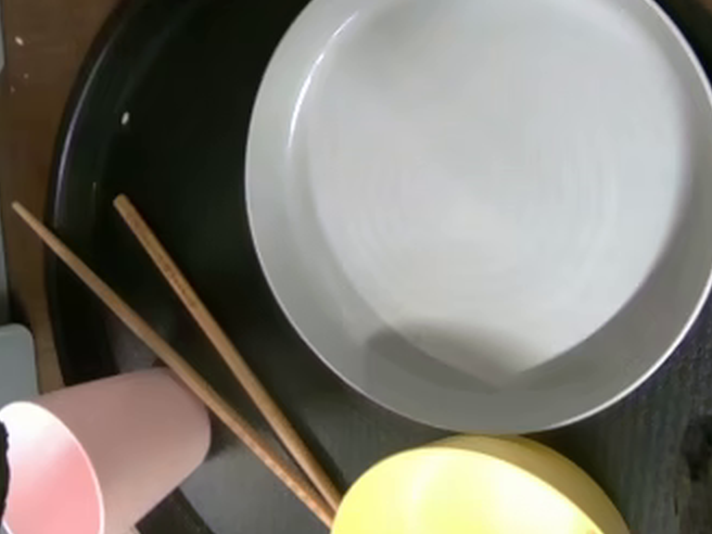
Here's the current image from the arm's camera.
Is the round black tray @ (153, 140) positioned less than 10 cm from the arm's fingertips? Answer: No
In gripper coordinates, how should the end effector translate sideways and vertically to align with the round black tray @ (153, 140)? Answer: Left by 9.7 cm / down by 5.6 cm
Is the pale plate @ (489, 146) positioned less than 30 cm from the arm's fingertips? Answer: Yes
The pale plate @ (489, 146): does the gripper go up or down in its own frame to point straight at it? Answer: Down
